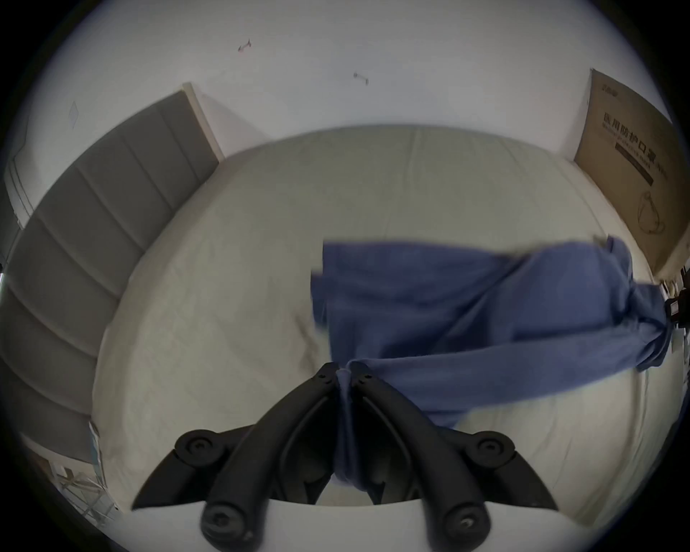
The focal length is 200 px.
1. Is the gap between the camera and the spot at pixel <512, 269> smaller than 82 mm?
nope
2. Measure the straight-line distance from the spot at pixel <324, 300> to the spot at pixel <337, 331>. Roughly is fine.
around 37 mm
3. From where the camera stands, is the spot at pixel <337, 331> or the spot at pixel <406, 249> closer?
the spot at pixel <337, 331>
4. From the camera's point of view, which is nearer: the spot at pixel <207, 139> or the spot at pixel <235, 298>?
the spot at pixel <235, 298>
